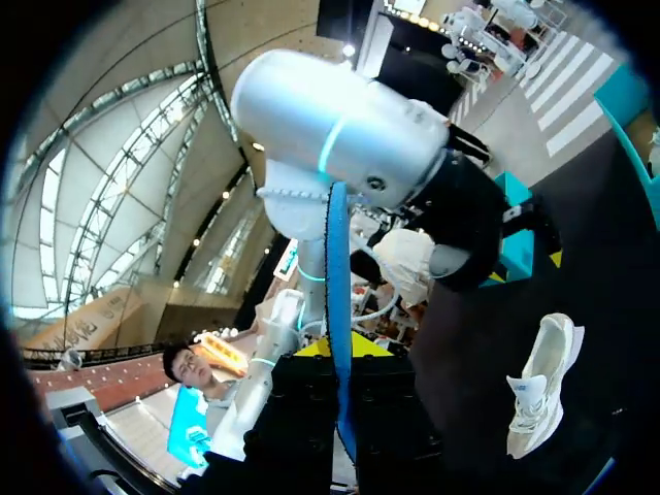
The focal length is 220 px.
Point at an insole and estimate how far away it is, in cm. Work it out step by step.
Pixel: (337, 299)
Edge pixels: (327, 323), (352, 322)
Apparent span = √((352 - 327)² + (323 - 322)²) = 25 px
Actual span ≈ 1.0 cm
Distance from the camera = focal length × actual span / apparent span = 220 × 1.0 / 25 = 8.8 cm
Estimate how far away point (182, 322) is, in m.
4.67
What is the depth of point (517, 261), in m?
0.42
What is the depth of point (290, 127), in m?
0.14
